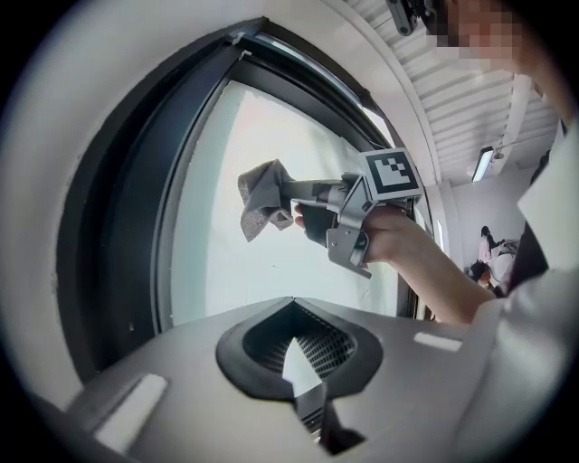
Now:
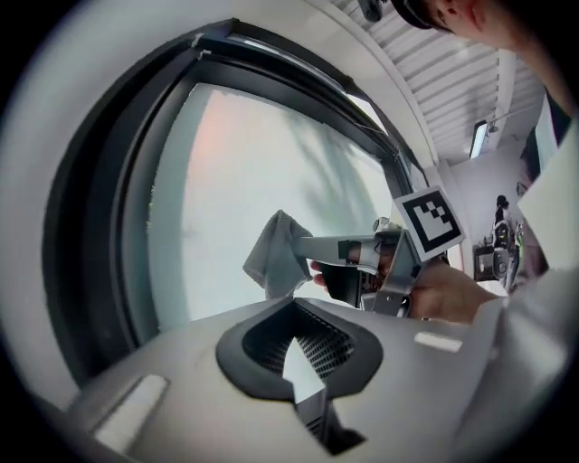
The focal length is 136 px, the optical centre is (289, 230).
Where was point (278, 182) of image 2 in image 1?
hidden
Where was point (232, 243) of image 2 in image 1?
[262, 240]
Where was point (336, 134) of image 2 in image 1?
[351, 148]
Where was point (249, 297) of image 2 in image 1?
[272, 287]
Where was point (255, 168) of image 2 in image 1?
hidden
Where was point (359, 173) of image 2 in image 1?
hidden
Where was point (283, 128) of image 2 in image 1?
[306, 138]
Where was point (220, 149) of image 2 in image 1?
[253, 153]
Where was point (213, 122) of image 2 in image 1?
[247, 124]
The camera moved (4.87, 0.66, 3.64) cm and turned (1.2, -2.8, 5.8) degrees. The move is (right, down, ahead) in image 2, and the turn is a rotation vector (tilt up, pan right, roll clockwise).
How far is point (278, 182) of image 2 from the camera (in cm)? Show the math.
In image 1: hidden, so can't triangulate
Depth ≈ 24.1 cm
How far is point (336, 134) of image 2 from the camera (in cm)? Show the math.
In image 1: (351, 148)
Lens distortion: too large to triangulate
Depth ≈ 40.7 cm
